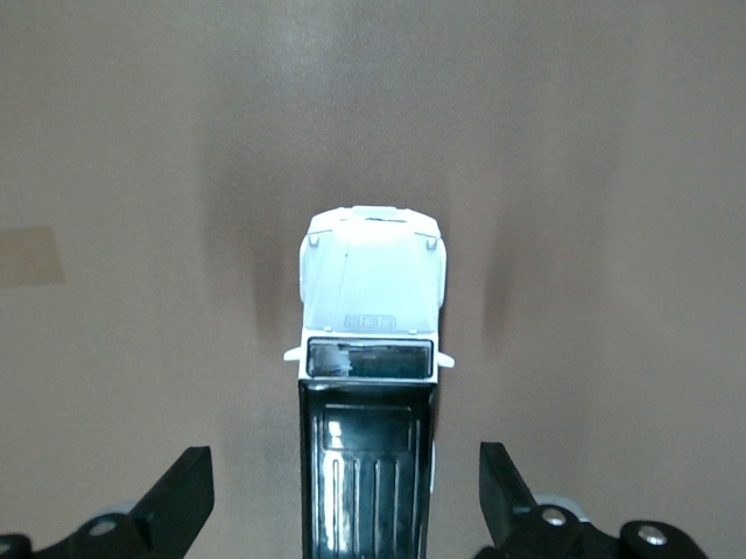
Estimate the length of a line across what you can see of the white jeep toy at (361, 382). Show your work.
True size ~ 4.3 cm
Opposite edges: (298, 382), (438, 382)
Size in pixels = 438 - 298 = 140 px
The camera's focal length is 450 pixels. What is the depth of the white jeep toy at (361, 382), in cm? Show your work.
Distance from the camera = focal length * true size / size in pixels = 450 * 4.3 / 140 = 13.8 cm
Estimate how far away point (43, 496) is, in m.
0.206
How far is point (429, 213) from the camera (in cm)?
17.4
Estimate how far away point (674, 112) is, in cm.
16.5
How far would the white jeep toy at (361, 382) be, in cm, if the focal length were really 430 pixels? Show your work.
Distance from the camera = focal length * true size / size in pixels = 430 * 4.3 / 140 = 13.2 cm
